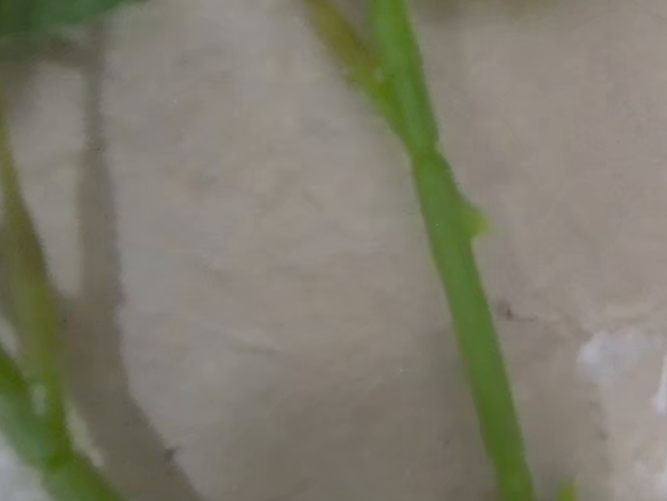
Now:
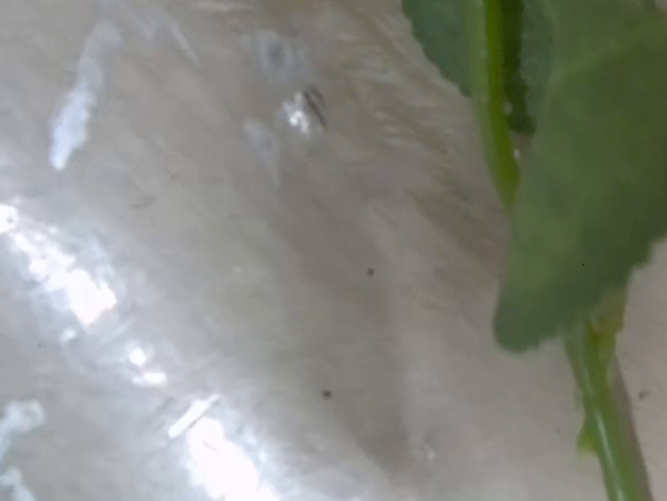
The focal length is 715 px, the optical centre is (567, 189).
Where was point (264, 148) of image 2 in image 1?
out of view
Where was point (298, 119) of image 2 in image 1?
out of view
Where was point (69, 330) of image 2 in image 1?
out of view
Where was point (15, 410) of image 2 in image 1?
out of view
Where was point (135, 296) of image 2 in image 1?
out of view
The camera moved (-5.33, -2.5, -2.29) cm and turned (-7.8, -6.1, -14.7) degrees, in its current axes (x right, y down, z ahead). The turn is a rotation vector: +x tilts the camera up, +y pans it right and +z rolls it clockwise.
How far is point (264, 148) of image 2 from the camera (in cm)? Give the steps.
Same point in image 1: out of view, so can't triangulate
Estimated depth ≈ 9.4 cm
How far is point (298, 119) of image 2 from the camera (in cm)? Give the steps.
Same point in image 1: out of view, so can't triangulate
Estimated depth ≈ 9.4 cm
